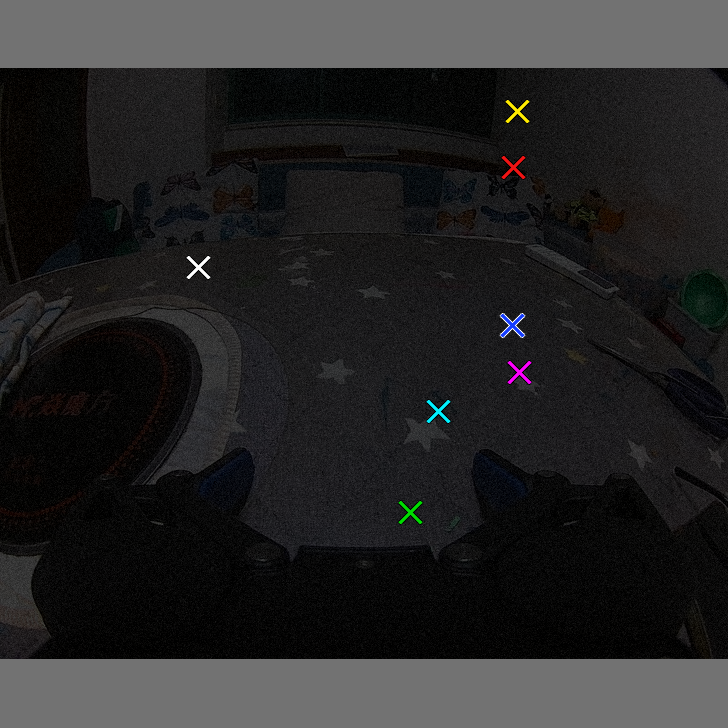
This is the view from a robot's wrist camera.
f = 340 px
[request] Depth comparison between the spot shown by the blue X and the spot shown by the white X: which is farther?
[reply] spot shown by the white X
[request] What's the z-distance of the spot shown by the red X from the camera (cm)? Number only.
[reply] 203
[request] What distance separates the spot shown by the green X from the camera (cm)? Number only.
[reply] 14
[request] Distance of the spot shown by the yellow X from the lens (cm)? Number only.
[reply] 178
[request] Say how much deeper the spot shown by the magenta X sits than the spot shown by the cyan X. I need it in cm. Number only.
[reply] 3
